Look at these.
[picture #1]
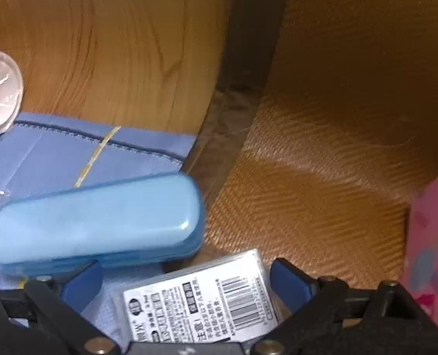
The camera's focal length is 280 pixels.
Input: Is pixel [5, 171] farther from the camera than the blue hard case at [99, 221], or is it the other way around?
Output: Pixel [5, 171], by depth.
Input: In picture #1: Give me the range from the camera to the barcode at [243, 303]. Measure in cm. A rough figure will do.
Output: Around 14 cm.
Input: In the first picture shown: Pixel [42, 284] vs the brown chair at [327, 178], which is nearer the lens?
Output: Pixel [42, 284] is the nearer one.
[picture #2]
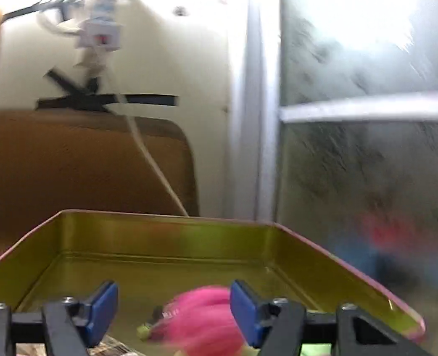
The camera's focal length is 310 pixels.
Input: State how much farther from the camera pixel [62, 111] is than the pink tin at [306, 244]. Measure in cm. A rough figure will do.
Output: The gap is 8 cm.
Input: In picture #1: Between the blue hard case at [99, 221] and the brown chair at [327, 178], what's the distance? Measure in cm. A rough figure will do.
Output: The distance is about 16 cm.
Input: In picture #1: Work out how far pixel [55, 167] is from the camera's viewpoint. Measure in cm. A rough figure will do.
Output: Depth: 20 cm.
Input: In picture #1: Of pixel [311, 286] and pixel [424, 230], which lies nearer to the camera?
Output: Pixel [311, 286] is closest.
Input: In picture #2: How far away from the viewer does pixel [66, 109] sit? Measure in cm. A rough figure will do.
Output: That's 44 cm.
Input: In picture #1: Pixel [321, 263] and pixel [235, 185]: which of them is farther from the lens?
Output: That would be pixel [235, 185].
